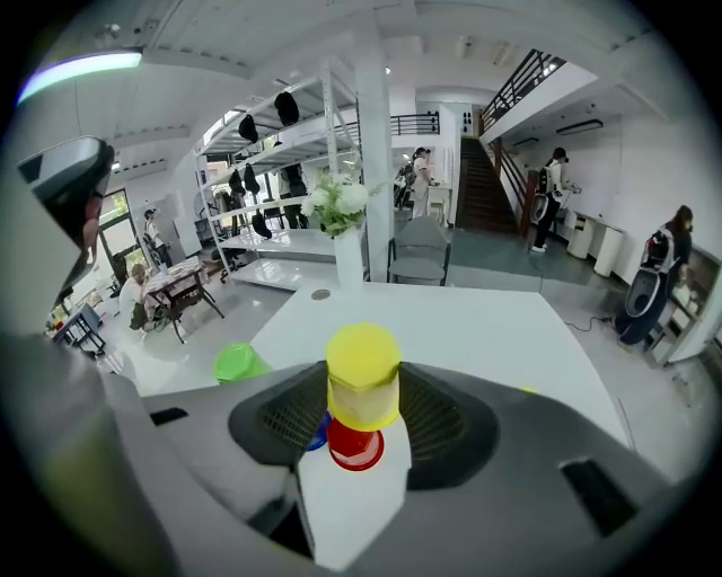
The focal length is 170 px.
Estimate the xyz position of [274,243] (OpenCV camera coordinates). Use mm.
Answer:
(-904, -394, 1570)

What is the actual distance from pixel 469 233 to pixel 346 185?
3.109 m

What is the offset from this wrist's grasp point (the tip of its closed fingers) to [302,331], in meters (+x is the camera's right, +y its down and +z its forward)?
(-0.138, 0.061, 0.271)

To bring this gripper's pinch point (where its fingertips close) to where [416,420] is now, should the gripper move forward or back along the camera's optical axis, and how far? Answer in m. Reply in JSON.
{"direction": "back", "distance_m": 0.031}

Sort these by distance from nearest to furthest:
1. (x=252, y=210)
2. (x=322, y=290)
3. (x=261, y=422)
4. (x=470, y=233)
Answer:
(x=261, y=422)
(x=322, y=290)
(x=252, y=210)
(x=470, y=233)

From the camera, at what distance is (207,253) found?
3.239m

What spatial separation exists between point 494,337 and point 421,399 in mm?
357

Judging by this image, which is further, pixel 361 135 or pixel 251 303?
pixel 251 303

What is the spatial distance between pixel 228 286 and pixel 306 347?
8.853 feet

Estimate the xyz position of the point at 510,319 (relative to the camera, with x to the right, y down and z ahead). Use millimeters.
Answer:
(367, 92, 349)

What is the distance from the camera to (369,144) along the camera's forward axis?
1209 mm

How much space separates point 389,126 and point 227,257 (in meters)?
2.692

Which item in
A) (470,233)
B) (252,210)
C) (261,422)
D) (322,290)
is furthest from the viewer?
(470,233)

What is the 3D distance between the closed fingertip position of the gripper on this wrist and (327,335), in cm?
27.8

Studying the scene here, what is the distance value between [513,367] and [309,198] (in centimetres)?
53.7

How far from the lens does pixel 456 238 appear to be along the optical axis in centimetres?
250.1

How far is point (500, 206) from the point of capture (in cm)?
283.8

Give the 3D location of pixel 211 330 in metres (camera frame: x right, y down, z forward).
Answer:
(-1.633, 0.507, 1.420)

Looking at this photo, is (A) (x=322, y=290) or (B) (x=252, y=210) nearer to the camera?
(A) (x=322, y=290)

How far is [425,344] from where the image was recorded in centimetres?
32.6

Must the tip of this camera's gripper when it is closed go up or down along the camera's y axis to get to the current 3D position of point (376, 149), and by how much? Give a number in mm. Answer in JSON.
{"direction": "up", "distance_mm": 1178}

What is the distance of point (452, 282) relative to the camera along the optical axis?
158.5 cm

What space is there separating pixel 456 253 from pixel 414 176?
1.878 meters

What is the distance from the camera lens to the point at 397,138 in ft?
14.778

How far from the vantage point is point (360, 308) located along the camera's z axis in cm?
44.3

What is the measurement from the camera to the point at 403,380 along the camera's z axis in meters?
0.093

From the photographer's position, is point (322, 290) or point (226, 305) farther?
point (226, 305)
